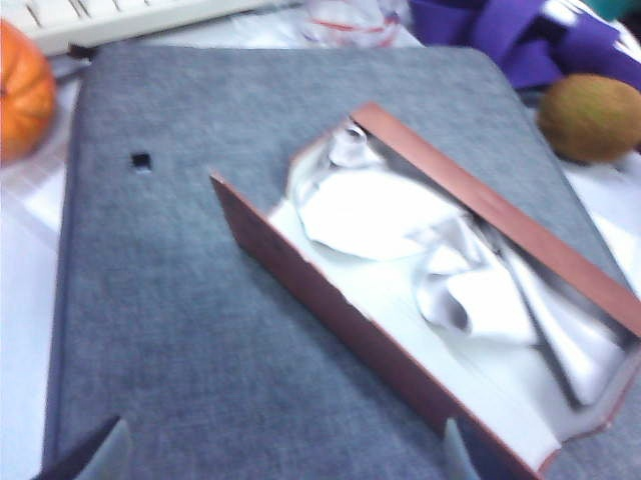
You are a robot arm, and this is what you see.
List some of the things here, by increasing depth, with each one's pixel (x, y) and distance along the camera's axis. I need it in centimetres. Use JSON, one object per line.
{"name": "open brown box", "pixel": [428, 393], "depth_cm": 15.9}
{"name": "orange pumpkin", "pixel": [27, 85], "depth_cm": 22.5}
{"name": "brown kiwi fruit", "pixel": [583, 117], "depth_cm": 29.8}
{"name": "clear plastic bag", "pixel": [313, 23], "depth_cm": 32.9}
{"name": "purple cloth", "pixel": [525, 46], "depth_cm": 34.4}

